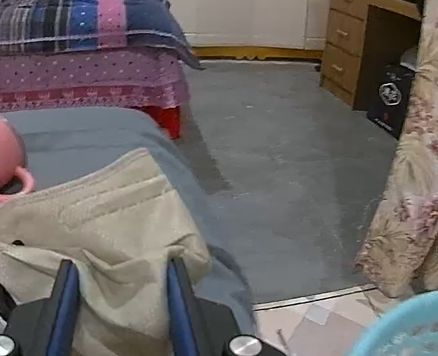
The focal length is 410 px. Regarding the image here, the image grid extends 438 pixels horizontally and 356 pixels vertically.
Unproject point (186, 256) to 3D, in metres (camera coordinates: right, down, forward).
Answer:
(-0.011, 0.028, 0.141)

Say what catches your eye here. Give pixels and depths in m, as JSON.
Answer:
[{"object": "beige face mask", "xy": [112, 219], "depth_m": 0.140}]

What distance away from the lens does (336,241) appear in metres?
1.15

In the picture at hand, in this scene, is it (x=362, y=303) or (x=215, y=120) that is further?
(x=215, y=120)

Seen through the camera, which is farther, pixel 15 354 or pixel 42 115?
pixel 42 115

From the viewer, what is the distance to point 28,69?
1093mm

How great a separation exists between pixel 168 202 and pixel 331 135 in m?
1.70

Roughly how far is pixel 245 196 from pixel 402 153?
0.61 meters

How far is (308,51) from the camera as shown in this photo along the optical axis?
280.7 centimetres

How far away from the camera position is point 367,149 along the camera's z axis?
168.7cm

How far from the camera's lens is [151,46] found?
3.779ft

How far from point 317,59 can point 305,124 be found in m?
1.20

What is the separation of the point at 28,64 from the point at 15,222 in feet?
3.72

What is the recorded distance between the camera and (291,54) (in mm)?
2777

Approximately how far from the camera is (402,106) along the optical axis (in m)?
1.75

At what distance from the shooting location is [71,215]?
0.14 m

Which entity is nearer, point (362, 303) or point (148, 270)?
point (148, 270)

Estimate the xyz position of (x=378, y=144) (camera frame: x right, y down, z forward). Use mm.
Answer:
(721, -138, 1733)
